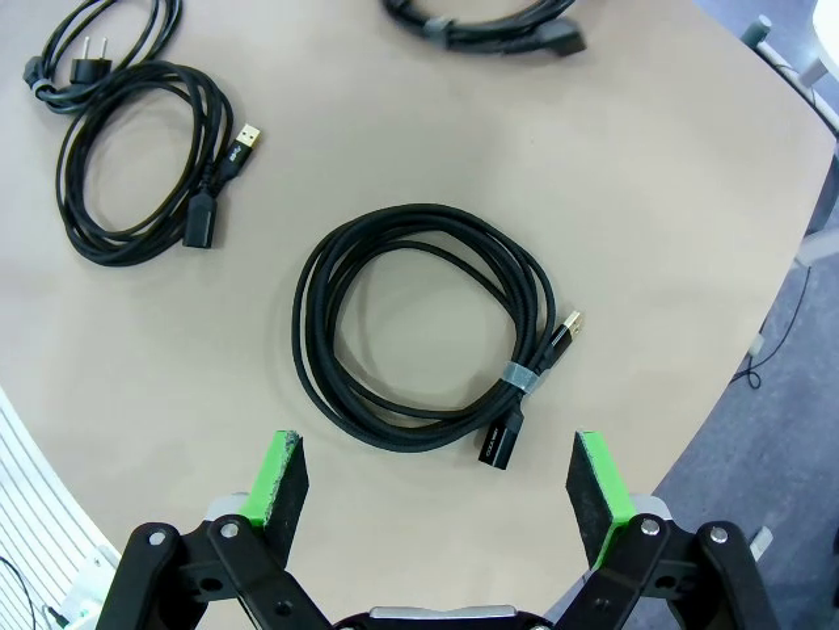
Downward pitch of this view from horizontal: 83 degrees
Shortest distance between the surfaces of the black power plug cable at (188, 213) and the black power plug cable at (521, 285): 0.06 m
